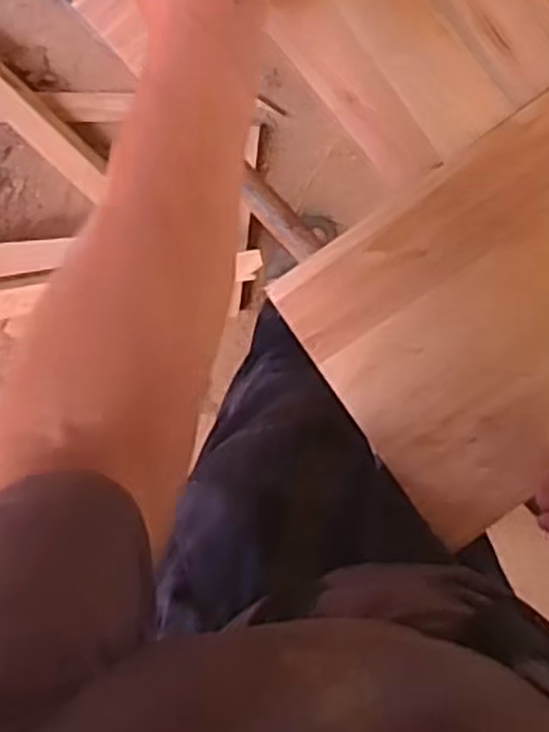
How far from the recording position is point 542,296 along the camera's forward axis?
0.66m

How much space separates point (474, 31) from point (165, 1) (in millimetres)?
354

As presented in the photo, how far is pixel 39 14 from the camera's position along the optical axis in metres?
1.20

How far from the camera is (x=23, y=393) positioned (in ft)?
1.20

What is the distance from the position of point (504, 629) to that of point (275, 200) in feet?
1.59

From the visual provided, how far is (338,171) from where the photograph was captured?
1.31 m

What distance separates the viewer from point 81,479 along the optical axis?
1.085ft

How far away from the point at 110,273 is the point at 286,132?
38.22 inches

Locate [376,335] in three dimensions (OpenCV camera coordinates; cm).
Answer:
(9.6, -3.2, 69.5)

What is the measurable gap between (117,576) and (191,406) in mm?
102

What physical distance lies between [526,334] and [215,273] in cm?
37.2

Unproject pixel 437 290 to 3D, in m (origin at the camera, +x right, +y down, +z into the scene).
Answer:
(0.152, -0.072, 0.682)

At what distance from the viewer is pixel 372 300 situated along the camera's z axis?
691 mm

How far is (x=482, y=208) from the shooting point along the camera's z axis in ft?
2.15

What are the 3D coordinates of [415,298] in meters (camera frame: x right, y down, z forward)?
(0.132, -0.065, 0.686)

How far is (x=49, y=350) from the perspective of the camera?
1.215ft

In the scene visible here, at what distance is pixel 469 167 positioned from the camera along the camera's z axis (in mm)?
648
